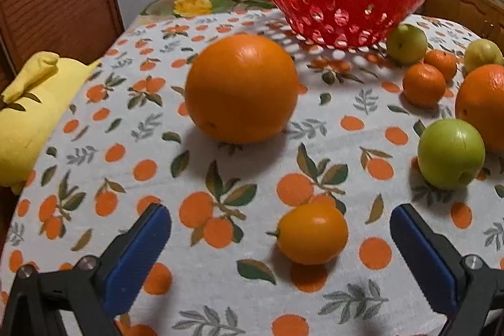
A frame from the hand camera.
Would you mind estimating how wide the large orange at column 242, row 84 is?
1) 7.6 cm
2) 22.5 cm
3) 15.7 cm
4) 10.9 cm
1

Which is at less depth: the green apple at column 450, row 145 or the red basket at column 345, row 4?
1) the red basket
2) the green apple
2

